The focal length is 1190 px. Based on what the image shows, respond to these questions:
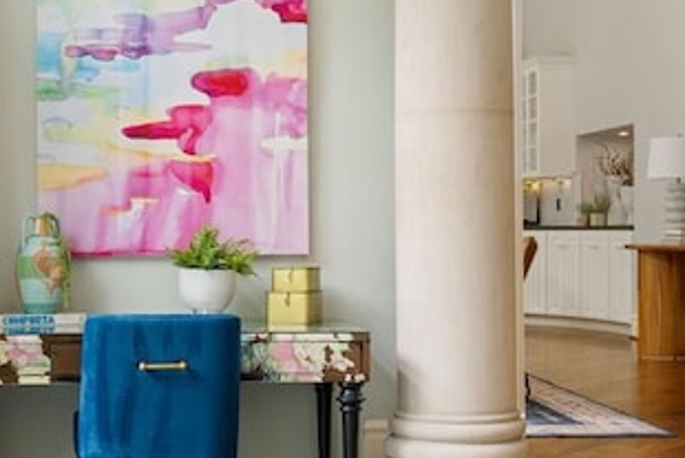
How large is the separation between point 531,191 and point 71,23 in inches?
330

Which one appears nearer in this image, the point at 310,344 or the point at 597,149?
the point at 310,344

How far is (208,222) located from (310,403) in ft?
2.49

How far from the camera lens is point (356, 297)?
4.36 metres

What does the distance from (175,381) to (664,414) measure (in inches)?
124

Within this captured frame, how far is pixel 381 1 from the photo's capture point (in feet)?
14.4

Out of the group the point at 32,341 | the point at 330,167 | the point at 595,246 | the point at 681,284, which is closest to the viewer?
the point at 32,341

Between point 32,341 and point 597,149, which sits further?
point 597,149

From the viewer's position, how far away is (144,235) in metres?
4.22

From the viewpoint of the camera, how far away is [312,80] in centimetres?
433

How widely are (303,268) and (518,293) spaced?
728 millimetres

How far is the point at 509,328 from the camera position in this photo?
3.88 meters

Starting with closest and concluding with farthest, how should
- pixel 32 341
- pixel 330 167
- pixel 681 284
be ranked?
1. pixel 32 341
2. pixel 330 167
3. pixel 681 284

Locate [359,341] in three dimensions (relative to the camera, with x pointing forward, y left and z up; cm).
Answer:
(383, -5, -36)

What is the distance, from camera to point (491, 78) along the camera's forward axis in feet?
12.6

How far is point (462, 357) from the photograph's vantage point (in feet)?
12.5

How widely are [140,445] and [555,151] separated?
820 centimetres

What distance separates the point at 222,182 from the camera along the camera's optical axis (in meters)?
4.25

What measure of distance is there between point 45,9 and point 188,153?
2.38ft

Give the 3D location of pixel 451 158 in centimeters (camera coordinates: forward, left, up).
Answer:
(382, -34, 22)

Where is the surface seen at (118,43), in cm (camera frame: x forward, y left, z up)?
(419, 80, 66)

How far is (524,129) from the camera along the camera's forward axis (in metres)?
11.6

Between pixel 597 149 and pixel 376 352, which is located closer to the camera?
pixel 376 352
